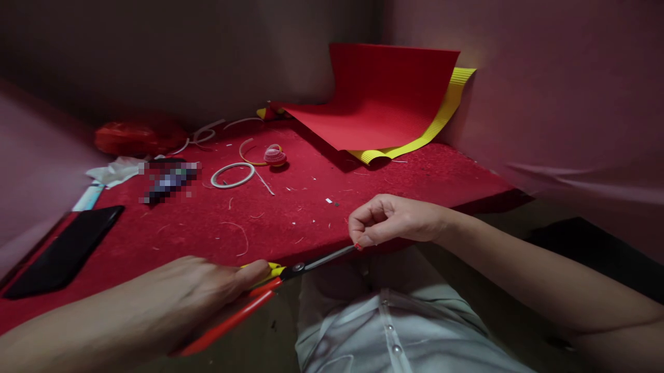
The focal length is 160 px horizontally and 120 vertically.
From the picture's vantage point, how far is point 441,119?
316 mm

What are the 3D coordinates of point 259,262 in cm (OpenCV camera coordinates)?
(-7.6, 9.6, 15.5)

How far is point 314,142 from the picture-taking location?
39.8cm

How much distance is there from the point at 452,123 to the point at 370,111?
8.48 inches

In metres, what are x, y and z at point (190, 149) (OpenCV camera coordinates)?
(-0.394, -0.128, 0.431)

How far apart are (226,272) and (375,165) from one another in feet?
0.948

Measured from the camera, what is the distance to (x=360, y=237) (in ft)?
0.539

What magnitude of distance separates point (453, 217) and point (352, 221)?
0.327 ft

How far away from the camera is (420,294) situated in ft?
1.200

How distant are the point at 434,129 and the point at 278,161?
326mm

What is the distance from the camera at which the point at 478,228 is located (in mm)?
168

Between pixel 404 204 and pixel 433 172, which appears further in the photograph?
pixel 433 172

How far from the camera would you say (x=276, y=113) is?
49.3cm

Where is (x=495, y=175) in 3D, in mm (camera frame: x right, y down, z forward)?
(259, -23, 276)

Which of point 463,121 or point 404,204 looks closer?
point 404,204

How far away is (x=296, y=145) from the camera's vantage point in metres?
0.399

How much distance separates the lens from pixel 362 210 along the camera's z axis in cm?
18.0

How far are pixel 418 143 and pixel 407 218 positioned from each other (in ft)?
0.899

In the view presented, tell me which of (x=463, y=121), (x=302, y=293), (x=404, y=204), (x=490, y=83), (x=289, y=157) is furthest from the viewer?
(x=302, y=293)

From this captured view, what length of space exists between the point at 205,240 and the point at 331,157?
0.937 feet

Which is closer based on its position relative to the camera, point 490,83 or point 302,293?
point 490,83

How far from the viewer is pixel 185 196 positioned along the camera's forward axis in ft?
1.043

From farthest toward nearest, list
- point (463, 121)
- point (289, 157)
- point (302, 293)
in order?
point (302, 293) > point (289, 157) > point (463, 121)
